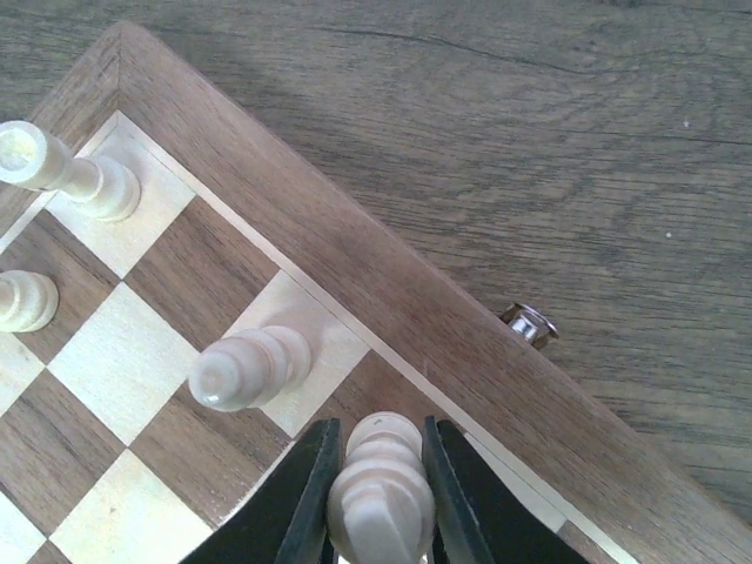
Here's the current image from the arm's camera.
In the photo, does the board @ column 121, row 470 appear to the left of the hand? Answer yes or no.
yes
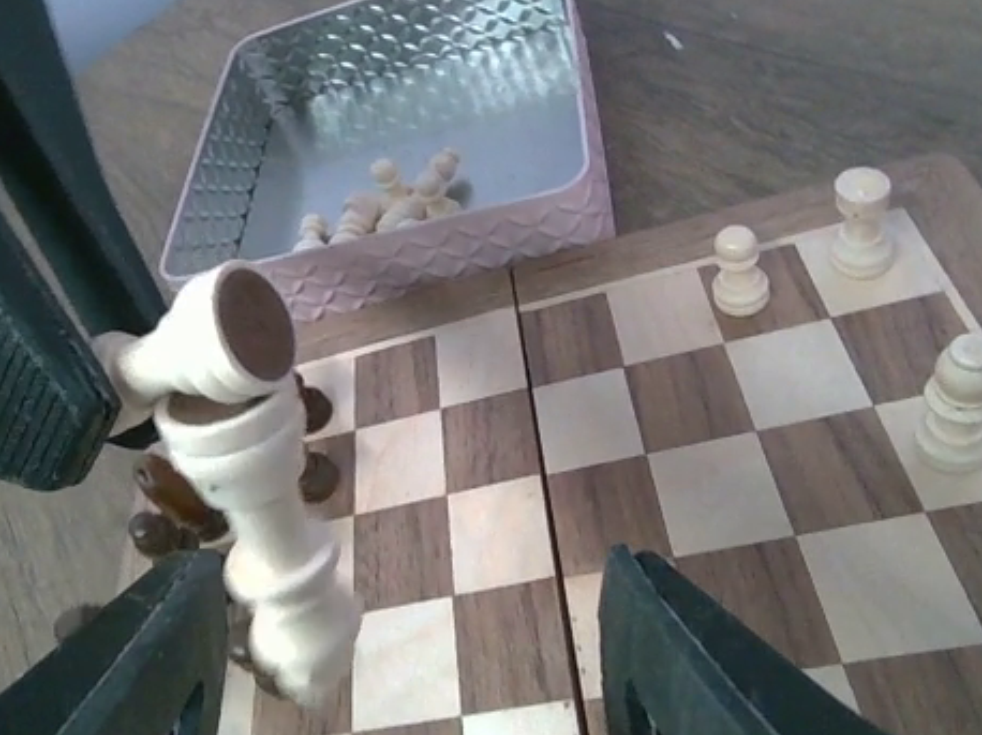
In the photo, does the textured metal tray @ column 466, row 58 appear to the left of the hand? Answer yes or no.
no
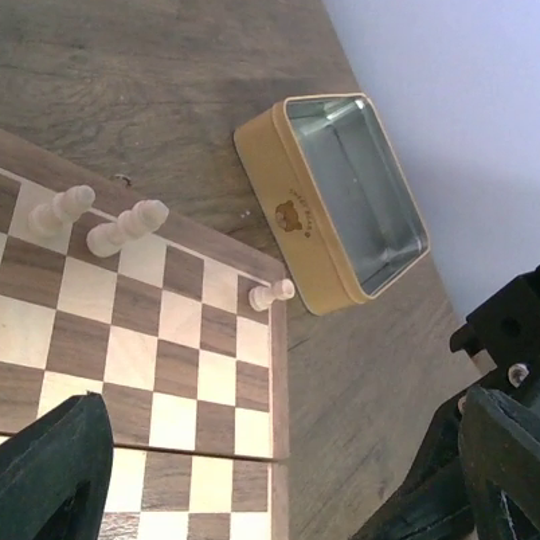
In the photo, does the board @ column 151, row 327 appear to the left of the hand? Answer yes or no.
yes
